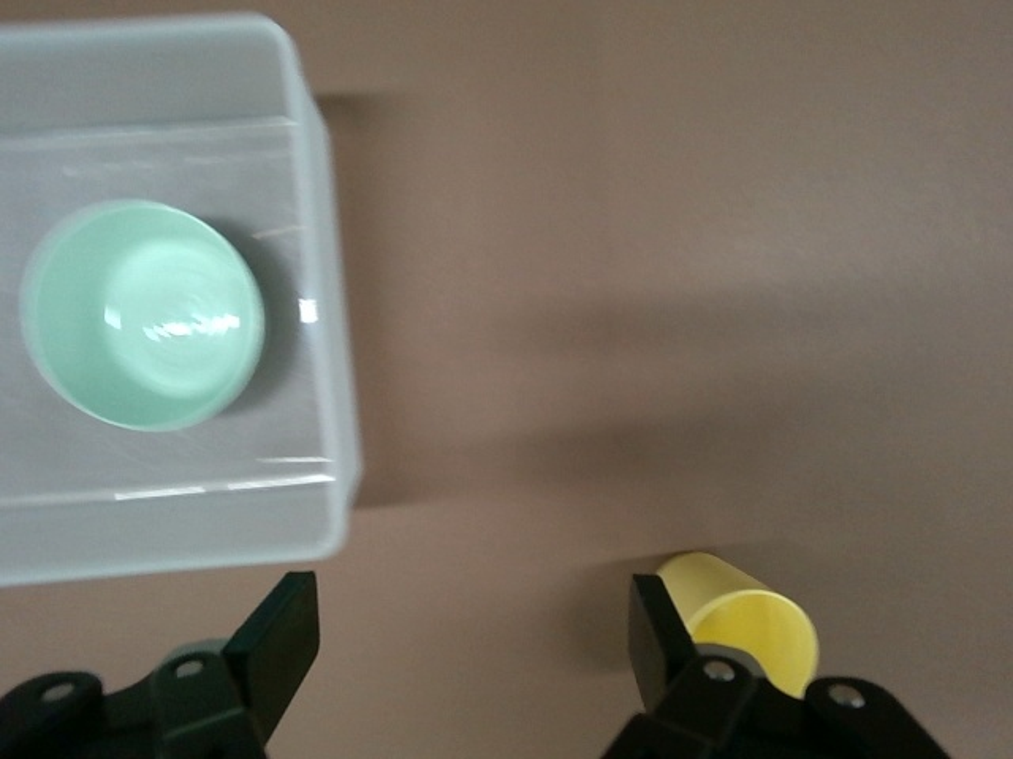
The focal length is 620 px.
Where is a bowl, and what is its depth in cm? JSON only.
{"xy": [143, 307], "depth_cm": 36.0}
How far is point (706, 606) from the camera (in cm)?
32.1
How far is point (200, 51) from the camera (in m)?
0.27
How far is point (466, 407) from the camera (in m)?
0.38
